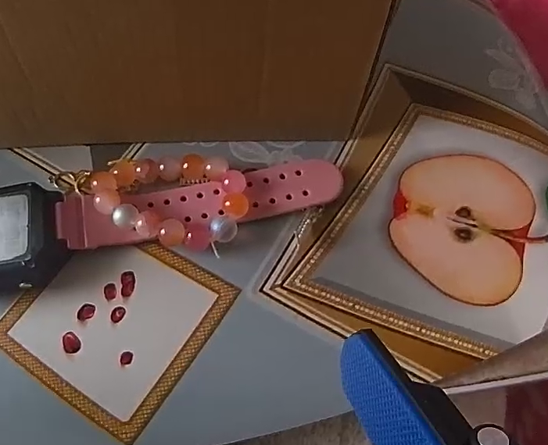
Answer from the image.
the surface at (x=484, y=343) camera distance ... 18.0 centimeters
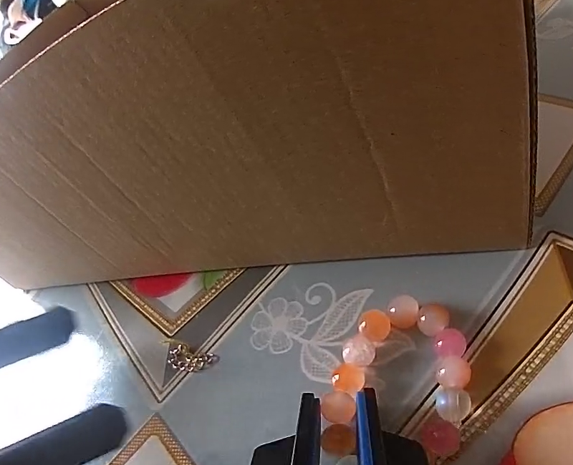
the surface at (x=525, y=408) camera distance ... 10.0 centimeters
